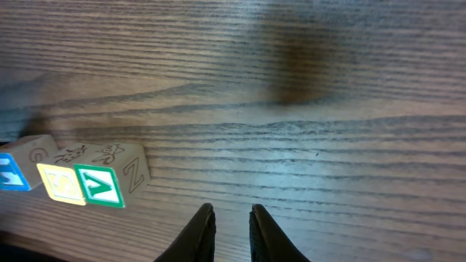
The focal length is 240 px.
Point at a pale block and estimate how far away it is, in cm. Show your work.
Pixel: (31, 150)
Endpoints: (29, 136), (29, 190)
Span in the image = 190 - 136 = 54 px
True span ≈ 4.0 cm
Depth = focal length × true span / span in the image = 240 × 4.0 / 54 = 17.8 cm
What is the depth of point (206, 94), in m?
0.14
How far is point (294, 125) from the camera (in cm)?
12.9
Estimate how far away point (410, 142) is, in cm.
11.8
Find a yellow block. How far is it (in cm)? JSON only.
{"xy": [59, 177], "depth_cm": 14.8}
